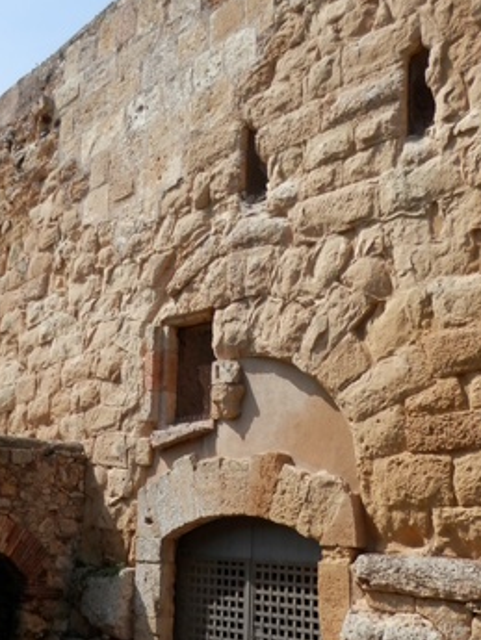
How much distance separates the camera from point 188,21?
7.08 meters

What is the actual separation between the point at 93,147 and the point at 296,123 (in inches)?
103

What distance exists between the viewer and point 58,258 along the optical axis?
8.04 metres

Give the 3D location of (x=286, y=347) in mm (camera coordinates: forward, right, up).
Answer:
(5602, 292, -179)

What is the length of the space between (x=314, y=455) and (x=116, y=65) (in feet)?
14.0

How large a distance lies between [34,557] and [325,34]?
4333 mm

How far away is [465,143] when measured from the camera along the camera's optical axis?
4920 mm

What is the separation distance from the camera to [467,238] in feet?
15.8

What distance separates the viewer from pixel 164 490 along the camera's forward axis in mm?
6261

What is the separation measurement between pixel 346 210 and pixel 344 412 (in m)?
1.24

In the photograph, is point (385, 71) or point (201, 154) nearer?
point (385, 71)

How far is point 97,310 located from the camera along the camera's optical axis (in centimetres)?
737

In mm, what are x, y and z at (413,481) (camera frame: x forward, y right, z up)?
(4792, 935, -879)

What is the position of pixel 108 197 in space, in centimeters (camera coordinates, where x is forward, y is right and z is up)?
(756, -114, 106)

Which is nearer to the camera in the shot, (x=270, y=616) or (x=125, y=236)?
(x=270, y=616)

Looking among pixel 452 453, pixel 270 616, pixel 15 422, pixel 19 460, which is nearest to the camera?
pixel 452 453

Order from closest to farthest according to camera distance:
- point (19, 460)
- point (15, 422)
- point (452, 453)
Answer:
point (452, 453), point (19, 460), point (15, 422)

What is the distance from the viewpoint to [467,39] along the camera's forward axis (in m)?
5.05

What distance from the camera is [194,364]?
663cm

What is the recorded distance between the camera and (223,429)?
596 centimetres

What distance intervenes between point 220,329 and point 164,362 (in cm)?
76

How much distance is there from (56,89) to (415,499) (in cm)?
578
